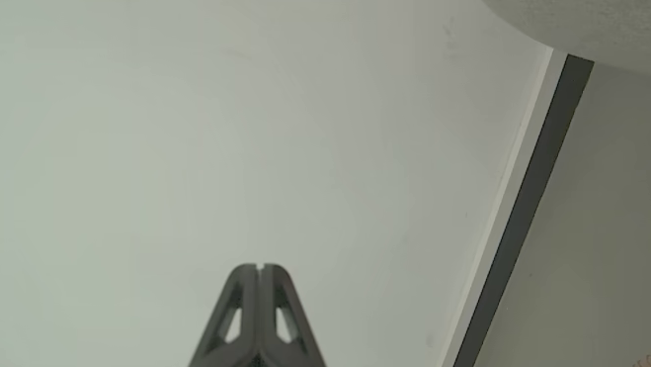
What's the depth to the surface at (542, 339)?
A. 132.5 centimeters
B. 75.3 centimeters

B. 75.3 centimeters

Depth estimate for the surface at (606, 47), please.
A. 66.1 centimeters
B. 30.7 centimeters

B. 30.7 centimeters

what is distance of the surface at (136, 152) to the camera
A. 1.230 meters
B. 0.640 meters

B. 0.640 meters

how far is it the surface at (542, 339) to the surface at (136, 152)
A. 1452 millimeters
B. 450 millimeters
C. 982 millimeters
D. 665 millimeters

D. 665 millimeters

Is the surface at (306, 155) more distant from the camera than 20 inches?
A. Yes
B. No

A. Yes

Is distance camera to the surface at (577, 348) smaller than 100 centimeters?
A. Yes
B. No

A. Yes

